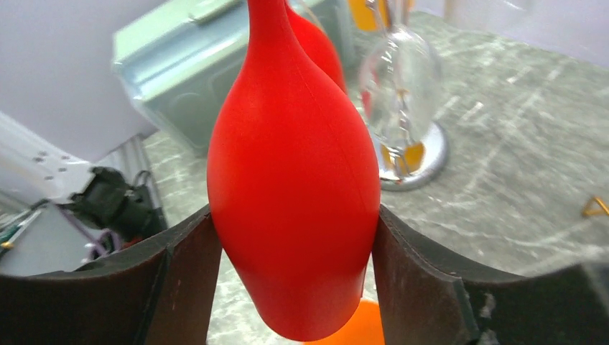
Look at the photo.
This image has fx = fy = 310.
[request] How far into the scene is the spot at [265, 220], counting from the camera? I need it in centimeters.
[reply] about 10.0 centimetres
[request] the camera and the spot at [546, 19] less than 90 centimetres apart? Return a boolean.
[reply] true
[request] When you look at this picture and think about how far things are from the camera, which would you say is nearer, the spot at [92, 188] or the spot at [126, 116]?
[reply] the spot at [92, 188]
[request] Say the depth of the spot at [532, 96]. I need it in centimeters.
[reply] about 48.0 centimetres
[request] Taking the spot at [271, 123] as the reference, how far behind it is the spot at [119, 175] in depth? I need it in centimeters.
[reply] about 41.5 centimetres
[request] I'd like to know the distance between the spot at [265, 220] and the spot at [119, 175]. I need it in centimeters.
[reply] about 50.2 centimetres
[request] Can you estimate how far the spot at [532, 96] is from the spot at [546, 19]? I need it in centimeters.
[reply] about 14.0 centimetres
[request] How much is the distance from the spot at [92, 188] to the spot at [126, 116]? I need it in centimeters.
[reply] about 33.8 centimetres
